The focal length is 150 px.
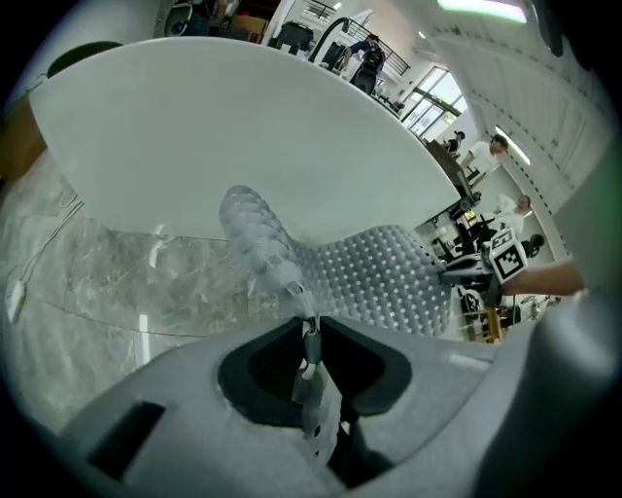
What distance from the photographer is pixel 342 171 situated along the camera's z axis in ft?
1.088

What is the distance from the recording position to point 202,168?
264 millimetres

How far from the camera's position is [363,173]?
341 mm

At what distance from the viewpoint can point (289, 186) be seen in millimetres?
356

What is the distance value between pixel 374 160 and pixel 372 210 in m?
0.214

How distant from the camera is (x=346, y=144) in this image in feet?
0.871

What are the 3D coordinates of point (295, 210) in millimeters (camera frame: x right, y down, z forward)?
(-42, -105, 445)

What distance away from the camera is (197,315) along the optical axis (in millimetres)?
384

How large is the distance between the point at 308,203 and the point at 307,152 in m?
0.165

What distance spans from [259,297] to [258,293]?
0.053ft

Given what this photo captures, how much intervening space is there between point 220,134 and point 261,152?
0.292 ft

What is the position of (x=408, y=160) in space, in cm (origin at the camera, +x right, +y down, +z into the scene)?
(25.6, -21.6, 30.5)

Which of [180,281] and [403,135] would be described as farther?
[180,281]

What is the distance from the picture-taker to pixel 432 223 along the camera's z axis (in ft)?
6.564

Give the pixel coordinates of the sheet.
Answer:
(379,277)

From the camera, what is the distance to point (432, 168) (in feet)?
1.069

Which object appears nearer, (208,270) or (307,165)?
(307,165)

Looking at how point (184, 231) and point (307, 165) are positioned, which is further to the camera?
point (184, 231)
